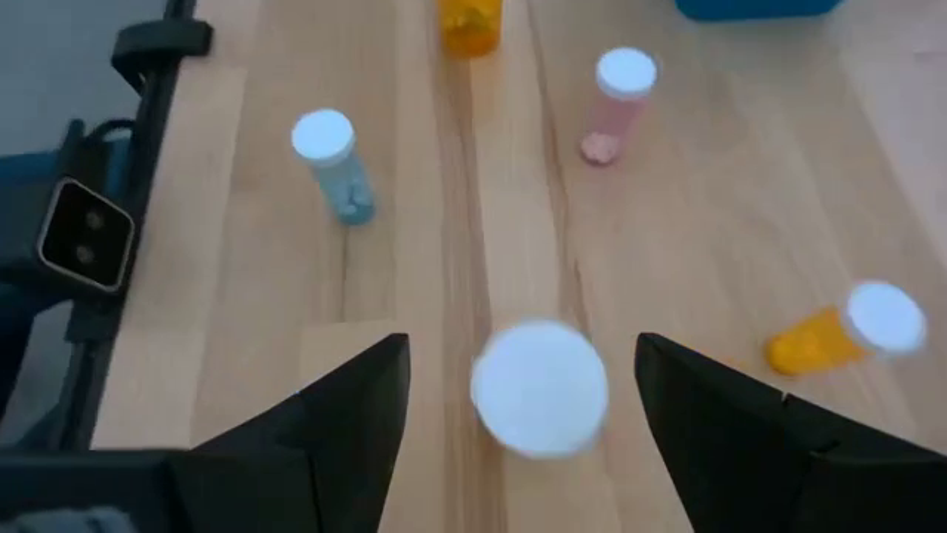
<question>If the white-capped bottle @ <540, 385> had been mistakenly moved to exactly where the blue-tinted bottle @ <332, 165> is, which way would it need to go back in the image, left or right?</question>
<answer>Right.</answer>
<question>If a detector's box slid from the blue-tinted bottle @ <332, 165> onto the white-capped bottle @ <540, 385> by mistake, did it slide right or left?</question>
<answer>Right.</answer>
